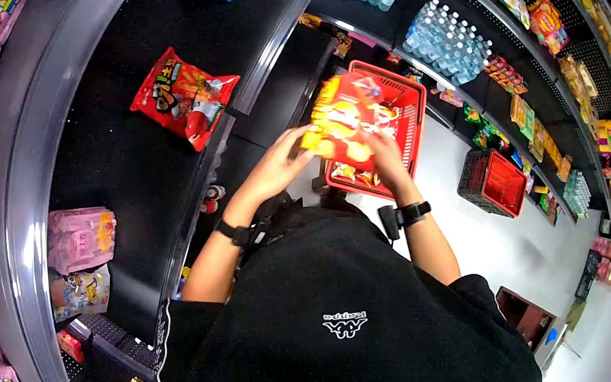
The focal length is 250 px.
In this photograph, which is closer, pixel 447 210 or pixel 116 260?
pixel 116 260

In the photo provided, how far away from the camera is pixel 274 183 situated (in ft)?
1.325

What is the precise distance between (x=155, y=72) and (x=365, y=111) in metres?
0.471

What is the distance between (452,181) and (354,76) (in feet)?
5.146

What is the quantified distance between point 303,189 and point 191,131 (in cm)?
103.2

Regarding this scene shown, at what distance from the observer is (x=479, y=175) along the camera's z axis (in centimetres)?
134.7

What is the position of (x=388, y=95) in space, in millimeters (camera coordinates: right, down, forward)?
(362, -415, 968)

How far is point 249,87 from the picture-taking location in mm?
506

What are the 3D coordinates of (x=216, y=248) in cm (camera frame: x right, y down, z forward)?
(-14.4, 9.4, 37.4)

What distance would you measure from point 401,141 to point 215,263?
83.0 centimetres

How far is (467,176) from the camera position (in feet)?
4.863

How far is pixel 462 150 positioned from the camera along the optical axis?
1544mm

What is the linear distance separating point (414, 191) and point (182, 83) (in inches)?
20.28

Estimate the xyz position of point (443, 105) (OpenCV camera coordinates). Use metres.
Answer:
(1.736, -1.074, 2.599)

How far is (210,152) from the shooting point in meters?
0.501

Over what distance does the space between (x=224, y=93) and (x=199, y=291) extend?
371mm

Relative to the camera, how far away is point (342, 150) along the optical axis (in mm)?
464

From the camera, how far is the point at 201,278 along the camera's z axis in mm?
359

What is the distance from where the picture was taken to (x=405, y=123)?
0.915 meters
